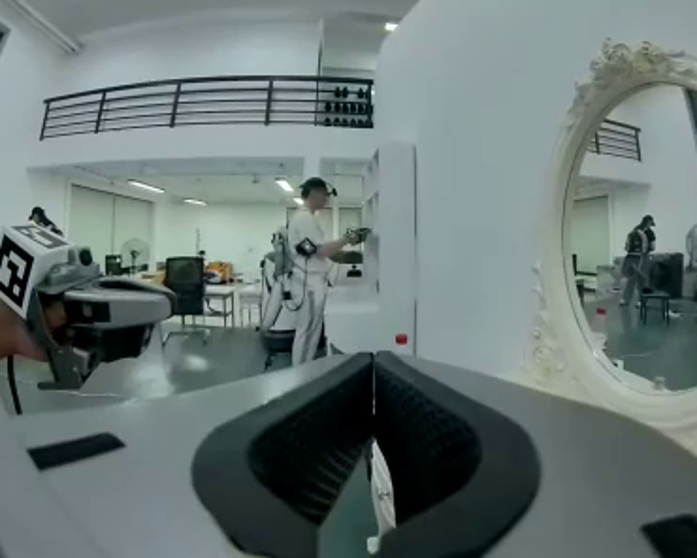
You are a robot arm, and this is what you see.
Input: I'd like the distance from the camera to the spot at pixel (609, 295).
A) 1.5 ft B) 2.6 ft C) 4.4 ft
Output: A
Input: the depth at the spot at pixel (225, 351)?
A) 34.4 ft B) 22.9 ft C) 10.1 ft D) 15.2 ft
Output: C
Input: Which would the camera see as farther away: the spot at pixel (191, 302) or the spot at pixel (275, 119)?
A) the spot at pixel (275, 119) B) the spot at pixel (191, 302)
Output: A
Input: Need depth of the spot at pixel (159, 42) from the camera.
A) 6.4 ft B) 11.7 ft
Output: B
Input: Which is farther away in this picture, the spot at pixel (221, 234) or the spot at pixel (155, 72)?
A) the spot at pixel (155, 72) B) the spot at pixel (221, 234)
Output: B
